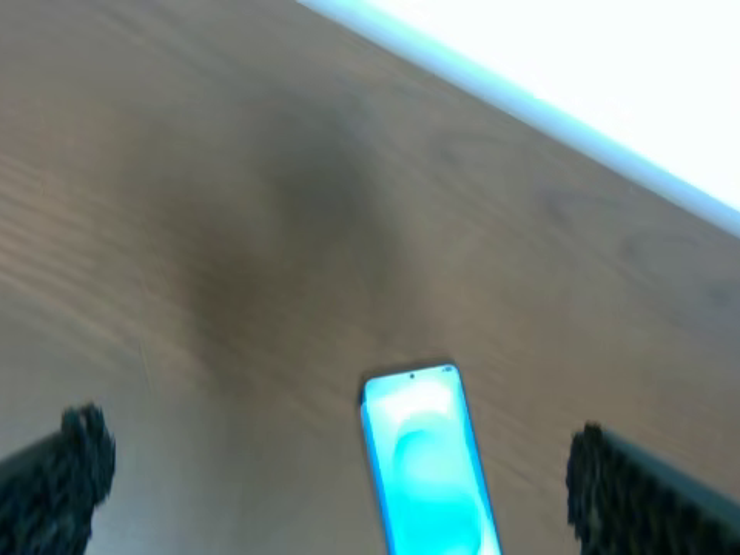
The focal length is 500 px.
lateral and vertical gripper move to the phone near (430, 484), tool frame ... right by 5.9 centimeters / down by 18.8 centimeters
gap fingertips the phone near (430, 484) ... 25.4 centimeters
